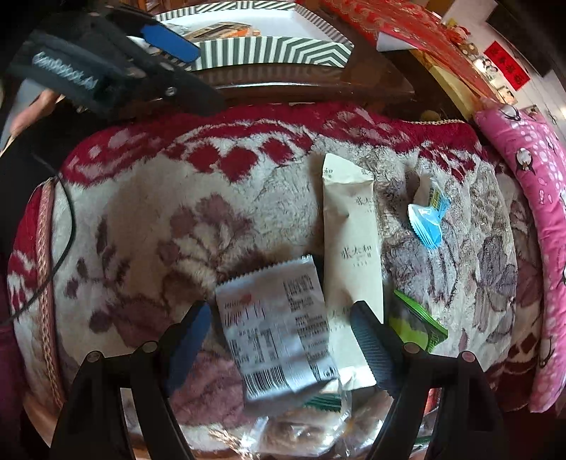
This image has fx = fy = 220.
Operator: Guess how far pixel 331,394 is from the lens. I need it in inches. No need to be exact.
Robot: 4 inches
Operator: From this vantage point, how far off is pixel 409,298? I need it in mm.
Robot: 137 millimeters
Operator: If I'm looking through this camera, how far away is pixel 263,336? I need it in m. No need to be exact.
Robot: 0.10 meters
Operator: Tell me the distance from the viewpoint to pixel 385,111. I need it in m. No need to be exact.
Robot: 0.23 meters
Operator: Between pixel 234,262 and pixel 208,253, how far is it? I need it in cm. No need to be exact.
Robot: 2 centimeters
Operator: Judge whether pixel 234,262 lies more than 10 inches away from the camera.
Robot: no
